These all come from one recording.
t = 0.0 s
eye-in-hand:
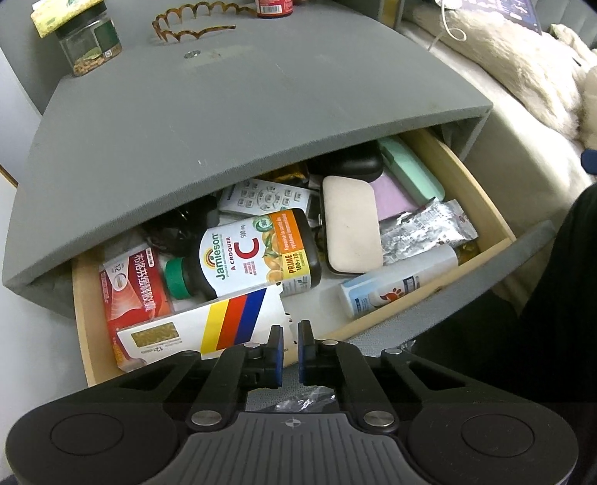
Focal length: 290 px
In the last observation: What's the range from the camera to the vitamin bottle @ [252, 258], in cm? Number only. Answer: 24.7
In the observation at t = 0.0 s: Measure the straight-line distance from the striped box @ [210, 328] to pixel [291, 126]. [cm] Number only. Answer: 17.2
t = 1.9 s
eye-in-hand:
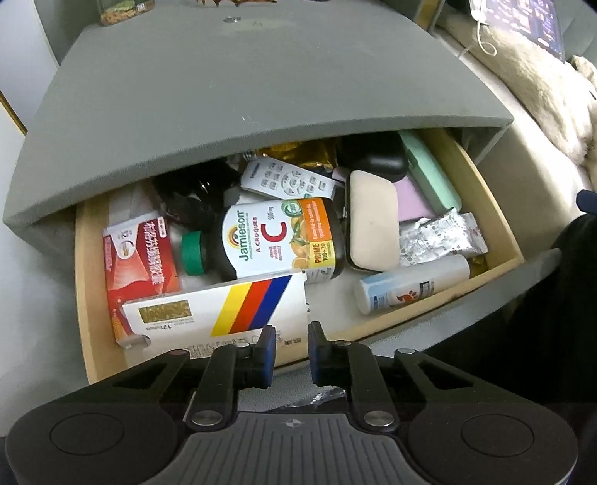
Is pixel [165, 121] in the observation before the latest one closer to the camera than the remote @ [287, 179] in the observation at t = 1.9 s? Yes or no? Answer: yes
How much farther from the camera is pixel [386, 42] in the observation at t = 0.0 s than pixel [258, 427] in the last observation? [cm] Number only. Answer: 25.7
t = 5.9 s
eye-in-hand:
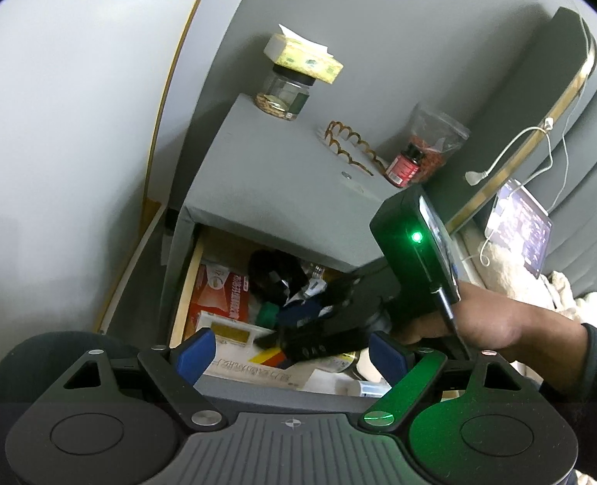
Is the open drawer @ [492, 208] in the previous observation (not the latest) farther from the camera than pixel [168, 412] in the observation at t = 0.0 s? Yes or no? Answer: yes
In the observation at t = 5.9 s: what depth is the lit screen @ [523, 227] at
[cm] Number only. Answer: 70.9
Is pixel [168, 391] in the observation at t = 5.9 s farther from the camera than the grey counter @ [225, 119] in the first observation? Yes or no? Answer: no
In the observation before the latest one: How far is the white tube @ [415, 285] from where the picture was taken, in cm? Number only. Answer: 24.5
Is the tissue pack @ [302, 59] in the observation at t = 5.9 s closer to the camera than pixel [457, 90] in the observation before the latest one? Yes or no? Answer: no
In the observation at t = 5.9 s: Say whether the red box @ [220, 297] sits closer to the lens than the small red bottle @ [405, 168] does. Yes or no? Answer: yes
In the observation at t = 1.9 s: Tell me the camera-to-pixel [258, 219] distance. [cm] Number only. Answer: 24.0
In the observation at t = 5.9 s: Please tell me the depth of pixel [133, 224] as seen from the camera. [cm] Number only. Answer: 59.7
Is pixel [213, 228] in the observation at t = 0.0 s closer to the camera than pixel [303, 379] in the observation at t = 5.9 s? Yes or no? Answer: yes
